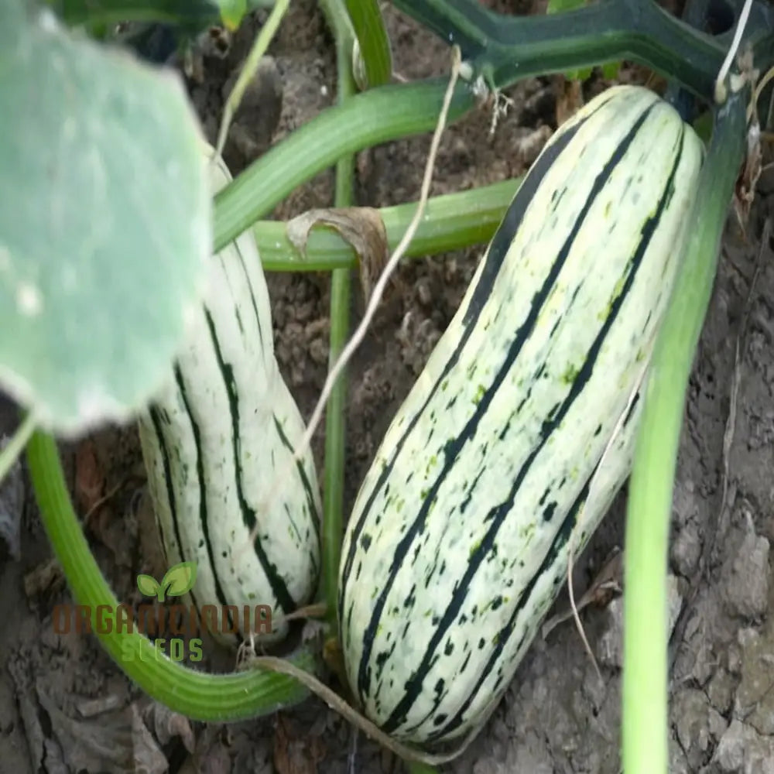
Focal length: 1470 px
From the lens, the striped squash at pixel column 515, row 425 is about 397 millimeters away.
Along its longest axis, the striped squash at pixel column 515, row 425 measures 188 millimeters.
